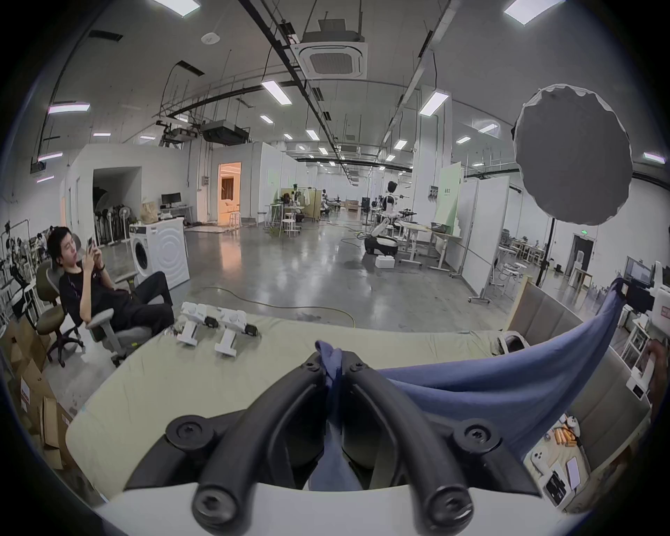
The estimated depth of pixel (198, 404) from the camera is 0.46 m.
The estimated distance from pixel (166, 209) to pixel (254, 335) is 6.68 m.
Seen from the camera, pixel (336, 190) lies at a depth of 6.90 m.
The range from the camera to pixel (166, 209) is 4.68 m.
